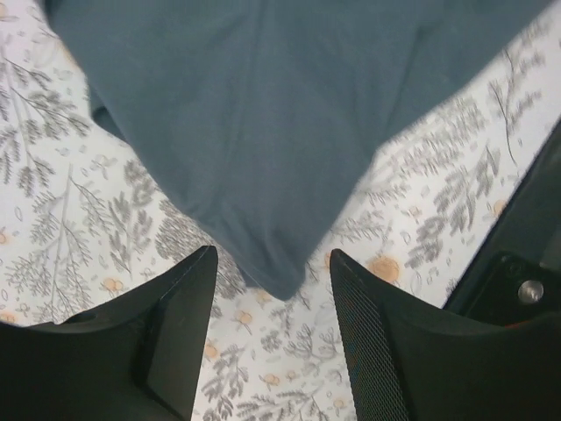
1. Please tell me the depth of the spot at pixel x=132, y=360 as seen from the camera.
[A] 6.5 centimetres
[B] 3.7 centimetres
[A]
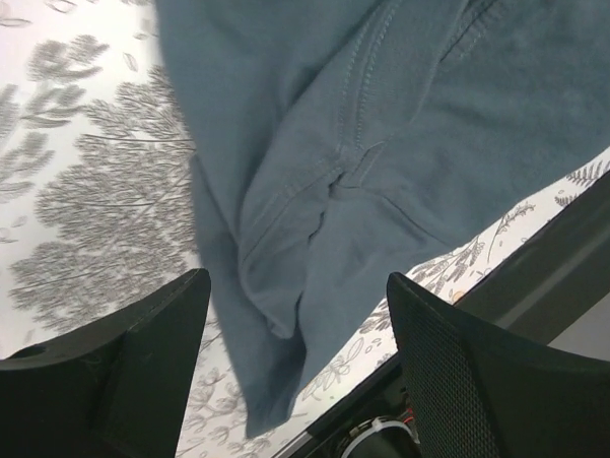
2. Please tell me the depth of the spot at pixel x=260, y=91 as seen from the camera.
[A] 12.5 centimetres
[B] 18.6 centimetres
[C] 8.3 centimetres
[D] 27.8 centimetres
[B]
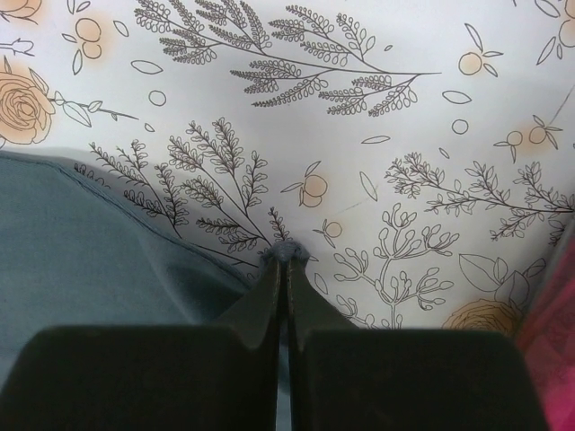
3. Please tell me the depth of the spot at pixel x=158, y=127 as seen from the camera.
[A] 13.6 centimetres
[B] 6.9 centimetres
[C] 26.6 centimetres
[A]
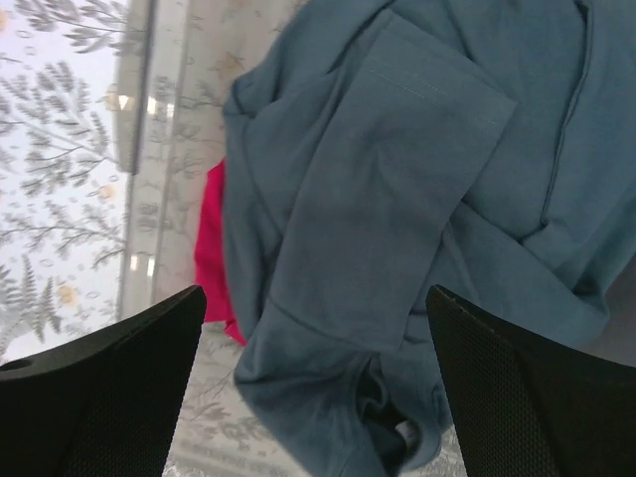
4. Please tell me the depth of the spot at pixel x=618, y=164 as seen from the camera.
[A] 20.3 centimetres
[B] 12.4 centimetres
[A]
